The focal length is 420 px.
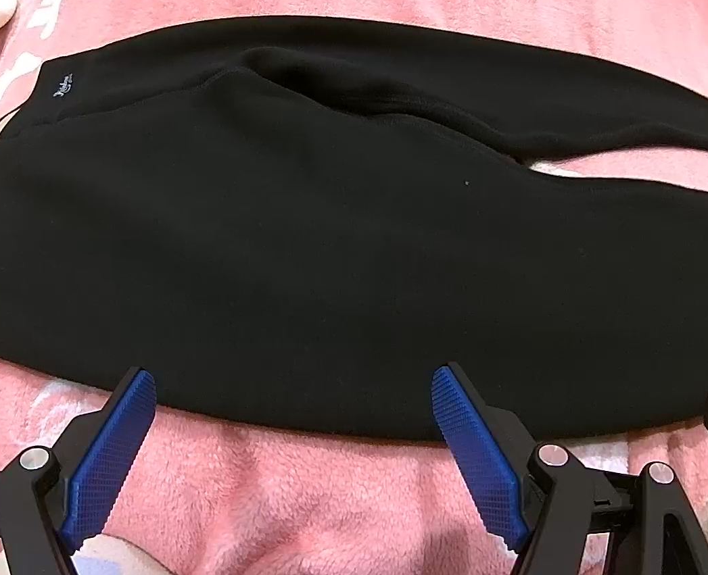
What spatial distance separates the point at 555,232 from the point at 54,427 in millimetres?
300

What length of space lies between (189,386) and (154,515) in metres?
0.07

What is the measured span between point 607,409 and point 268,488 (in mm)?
165

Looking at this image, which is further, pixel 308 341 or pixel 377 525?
pixel 308 341

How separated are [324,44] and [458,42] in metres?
0.12

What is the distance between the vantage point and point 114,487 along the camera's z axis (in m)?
0.08

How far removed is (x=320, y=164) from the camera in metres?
0.25

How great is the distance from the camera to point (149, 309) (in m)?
0.19

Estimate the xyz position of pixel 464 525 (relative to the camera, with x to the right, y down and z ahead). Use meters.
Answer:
(0.049, 0.098, 0.149)

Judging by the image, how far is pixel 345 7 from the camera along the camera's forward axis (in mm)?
379

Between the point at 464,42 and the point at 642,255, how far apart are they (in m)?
0.23

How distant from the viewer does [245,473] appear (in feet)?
0.53

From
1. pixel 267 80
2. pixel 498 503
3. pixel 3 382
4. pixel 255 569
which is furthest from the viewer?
pixel 267 80

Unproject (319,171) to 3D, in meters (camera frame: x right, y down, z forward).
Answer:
(-0.020, -0.071, 0.250)

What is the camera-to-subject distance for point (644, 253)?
0.22m

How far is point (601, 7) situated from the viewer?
15.15 inches

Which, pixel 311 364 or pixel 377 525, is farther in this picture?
pixel 311 364

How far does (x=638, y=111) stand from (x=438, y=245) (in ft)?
0.92

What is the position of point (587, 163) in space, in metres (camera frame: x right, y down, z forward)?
(0.190, -0.094, 0.287)

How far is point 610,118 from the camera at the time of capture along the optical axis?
303mm

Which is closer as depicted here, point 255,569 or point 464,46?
point 255,569

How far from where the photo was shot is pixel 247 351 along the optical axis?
182 millimetres

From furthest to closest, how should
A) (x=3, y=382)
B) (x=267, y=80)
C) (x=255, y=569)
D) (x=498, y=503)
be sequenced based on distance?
(x=267, y=80), (x=3, y=382), (x=255, y=569), (x=498, y=503)
